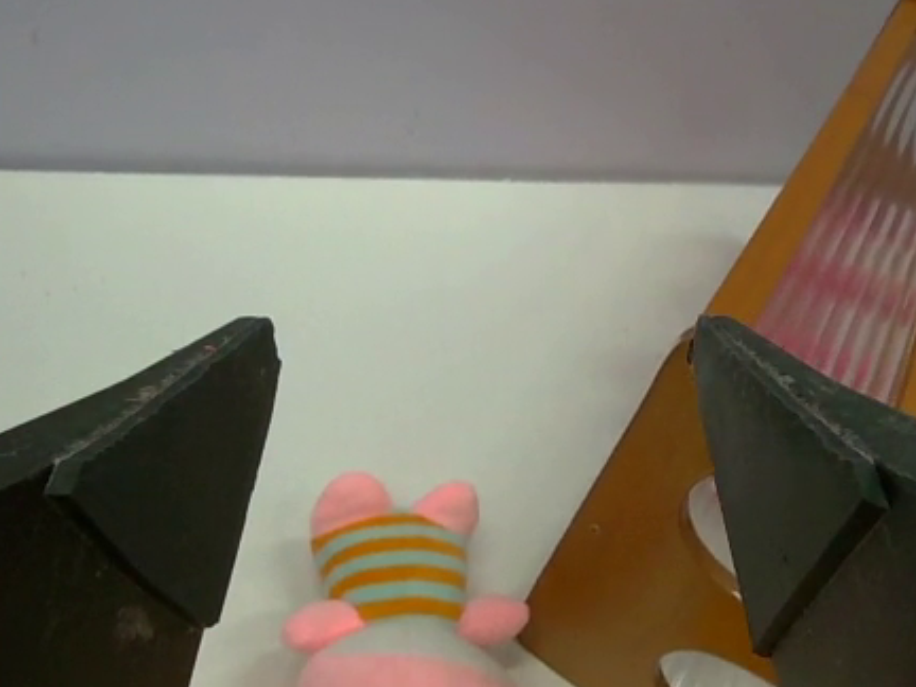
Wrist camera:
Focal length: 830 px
<question>How far should I advance the hand so its fingertips are level with the pink stuffed toy at pixel column 399, row 668, in cm?</question>
<answer>1.0 centimeters</answer>
<question>What direction, left or right, puts the gripper in line with the pink stuffed toy at pixel column 399, row 668?
(A) left
(B) right</question>
<answer>A</answer>
